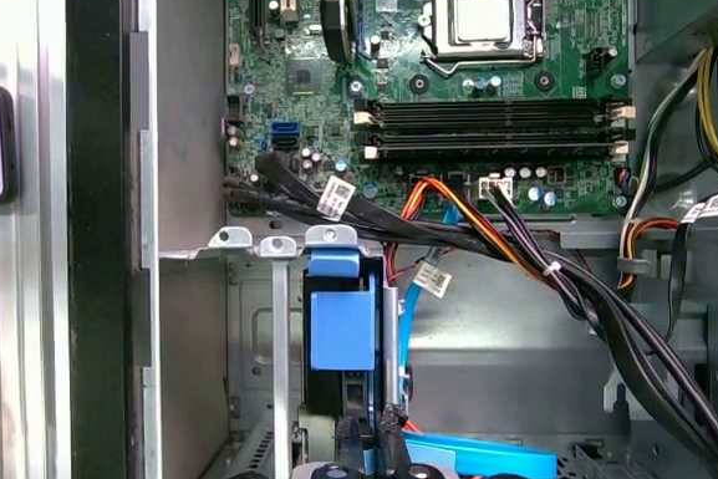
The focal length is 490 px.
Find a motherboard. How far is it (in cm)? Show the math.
Location: (467, 64)
Endpoints: (227, 80), (629, 80)
Size in pixels = 629 − 227 = 402 px
Actual size ≈ 24.3 cm
Distance from the camera = focal length × actual size ÷ size in pixels = 490 × 24.3 ÷ 402 = 29.6 cm
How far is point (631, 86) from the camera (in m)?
0.302
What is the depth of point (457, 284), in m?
0.316
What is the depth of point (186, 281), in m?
0.247
